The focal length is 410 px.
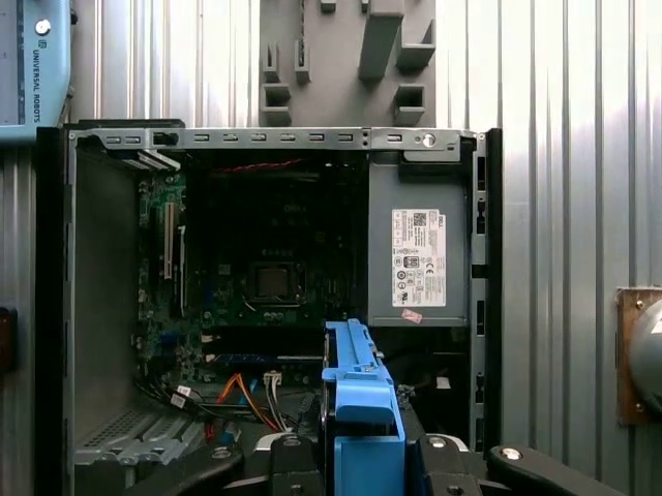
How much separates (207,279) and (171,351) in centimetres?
9.2

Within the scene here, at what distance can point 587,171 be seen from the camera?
478mm

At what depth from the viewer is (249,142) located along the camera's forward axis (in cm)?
31.1

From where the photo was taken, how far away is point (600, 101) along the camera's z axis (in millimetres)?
479

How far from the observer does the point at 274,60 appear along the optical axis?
17.83 inches

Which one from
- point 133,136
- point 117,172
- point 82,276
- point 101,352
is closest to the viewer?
point 133,136

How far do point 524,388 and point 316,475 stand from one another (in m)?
0.462

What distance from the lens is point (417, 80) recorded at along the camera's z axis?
477 millimetres

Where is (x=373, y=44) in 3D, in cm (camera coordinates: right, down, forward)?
(4.2, -20.3, 39.7)

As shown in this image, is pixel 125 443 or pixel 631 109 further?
pixel 631 109

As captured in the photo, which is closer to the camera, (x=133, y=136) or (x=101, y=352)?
(x=133, y=136)

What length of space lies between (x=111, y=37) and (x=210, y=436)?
0.471 meters

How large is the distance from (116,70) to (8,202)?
0.203 meters

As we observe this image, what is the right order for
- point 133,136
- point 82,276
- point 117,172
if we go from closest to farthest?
point 133,136 < point 82,276 < point 117,172

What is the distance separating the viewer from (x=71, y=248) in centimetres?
31.7

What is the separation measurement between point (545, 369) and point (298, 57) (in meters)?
0.459

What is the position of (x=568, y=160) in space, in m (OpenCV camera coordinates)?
(0.280, -0.109, 0.479)

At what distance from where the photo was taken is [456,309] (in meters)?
0.324

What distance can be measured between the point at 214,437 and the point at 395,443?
0.352m

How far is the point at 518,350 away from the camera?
0.478 meters

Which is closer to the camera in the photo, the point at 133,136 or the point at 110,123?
the point at 133,136

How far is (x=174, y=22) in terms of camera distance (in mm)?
483

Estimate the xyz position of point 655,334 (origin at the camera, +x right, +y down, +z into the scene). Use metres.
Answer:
(0.353, 0.089, 0.440)
